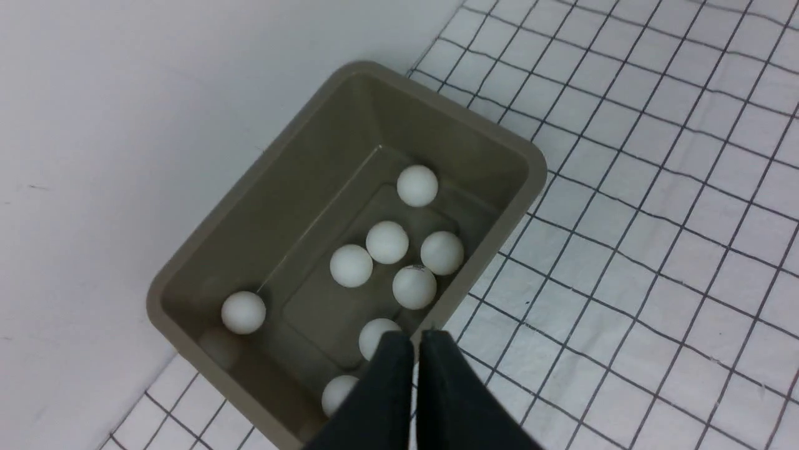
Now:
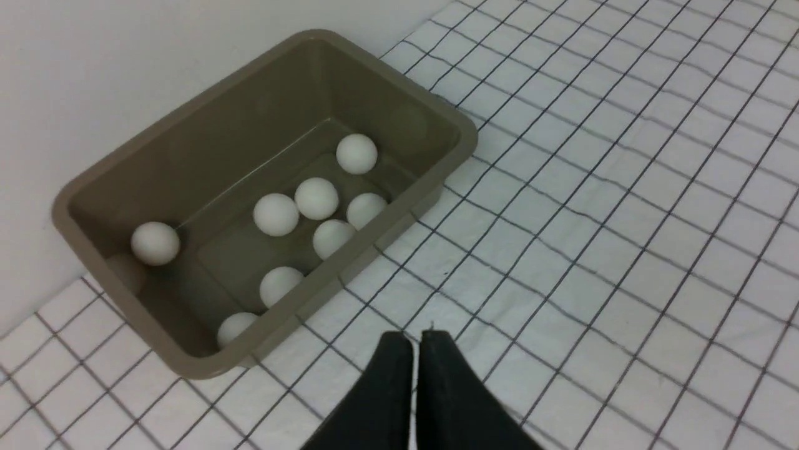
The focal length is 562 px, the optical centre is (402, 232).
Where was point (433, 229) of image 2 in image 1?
[507, 254]
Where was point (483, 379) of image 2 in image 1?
[582, 411]
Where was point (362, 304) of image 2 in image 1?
hidden
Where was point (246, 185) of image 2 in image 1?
[311, 230]
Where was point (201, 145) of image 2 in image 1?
[265, 213]
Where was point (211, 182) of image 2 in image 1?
[280, 239]
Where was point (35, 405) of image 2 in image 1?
out of view
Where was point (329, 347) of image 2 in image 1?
hidden
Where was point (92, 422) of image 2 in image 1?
out of view
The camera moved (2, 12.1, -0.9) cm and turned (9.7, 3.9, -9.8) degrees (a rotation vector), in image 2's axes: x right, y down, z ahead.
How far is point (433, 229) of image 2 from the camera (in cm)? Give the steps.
In image 1: (507, 254)
Lens distortion: small
With the camera's turn undone = (507, 254) rotated by (-9.7, -3.9, 9.8) degrees = (456, 364)
Disparity in y = 364 - 229 = 135 px
Pixels from centre = 364 - 232 = 132 px
Depth = (focal length · move down - pixels from centre · move ahead) / disparity = (562 · 12.1 - 132 · (-0.9)) / 135 = (6800.2 - (-118.8)) / 135 = 6919 / 135 = 51.3 cm
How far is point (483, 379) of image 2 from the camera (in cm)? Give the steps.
In image 1: (582, 411)
Lens distortion: small
With the camera's turn undone = (582, 411) rotated by (-9.7, -3.9, 9.8) degrees = (510, 545)
Disparity in y = 545 - 379 = 166 px
Pixels from centre = 545 - 232 = 313 px
Depth = (focal length · move down - pixels from centre · move ahead) / disparity = (562 · 12.1 - 313 · (-0.9)) / 166 = (6800.2 - (-281.7)) / 166 = 7081.9 / 166 = 42.7 cm
